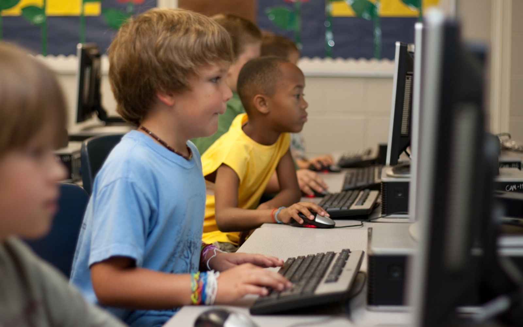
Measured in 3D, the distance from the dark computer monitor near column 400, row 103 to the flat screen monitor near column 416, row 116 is 0.39 meters.
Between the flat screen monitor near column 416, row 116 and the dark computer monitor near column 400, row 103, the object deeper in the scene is the dark computer monitor.
